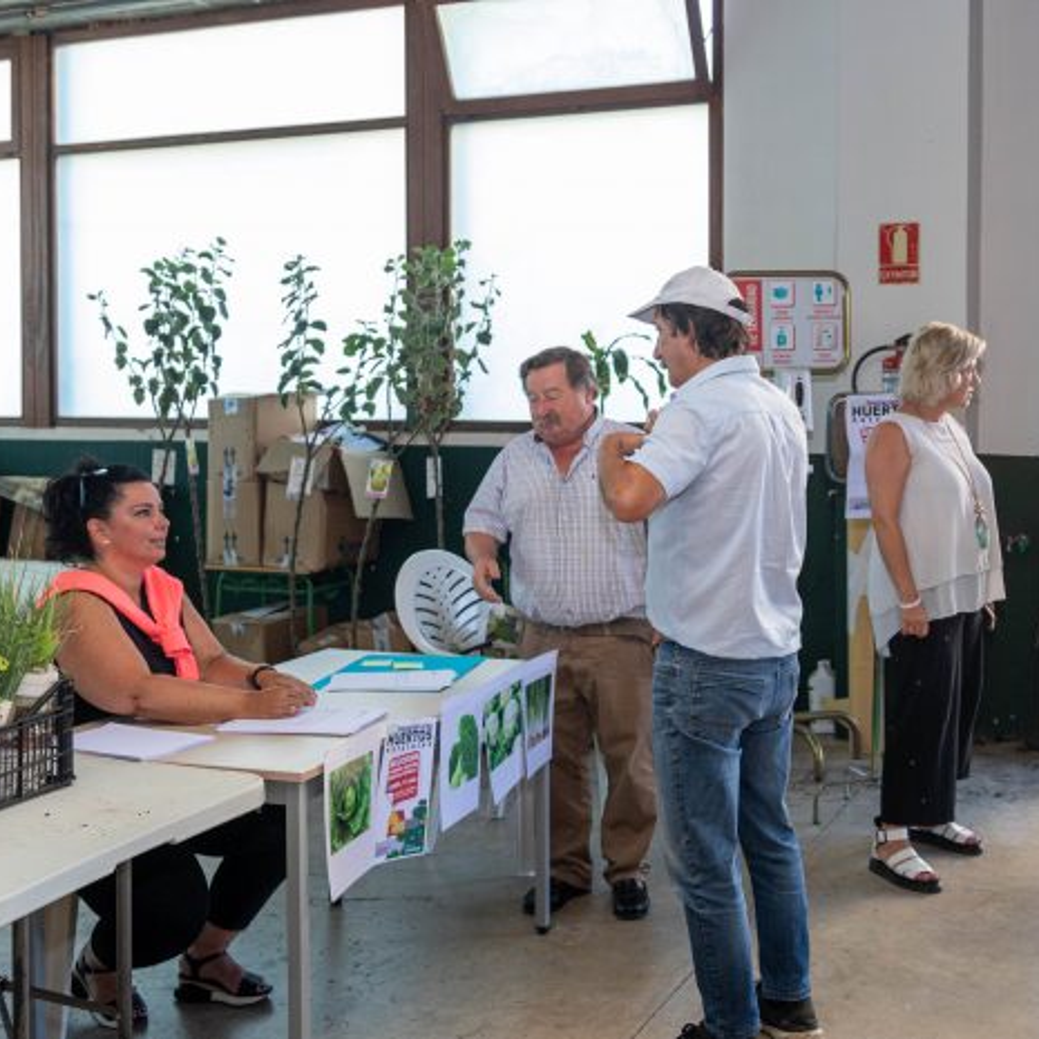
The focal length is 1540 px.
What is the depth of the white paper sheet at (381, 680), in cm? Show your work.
Edge pixels: (327, 683), (455, 680)
True size ≈ 28.7 cm
Apparent size = √((455 - 327)² + (683 - 680)²) = 128 px
Distance = focal length · true size / apparent size = 1540 · 28.7 / 128 = 345.3 cm
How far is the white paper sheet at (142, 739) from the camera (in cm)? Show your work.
Edge pixels: (76, 729), (206, 743)
True size ≈ 23.6 cm
Apparent size = √((206 - 76)² + (743 - 729)²) = 131 px
Distance = focal length · true size / apparent size = 1540 · 23.6 / 131 = 277.4 cm
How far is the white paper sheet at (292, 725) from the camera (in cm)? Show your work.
Edge pixels: (216, 729), (384, 712)
True size ≈ 32.1 cm
Apparent size = √((384 - 216)² + (729 - 712)²) = 169 px
Distance = focal length · true size / apparent size = 1540 · 32.1 / 169 = 292.5 cm
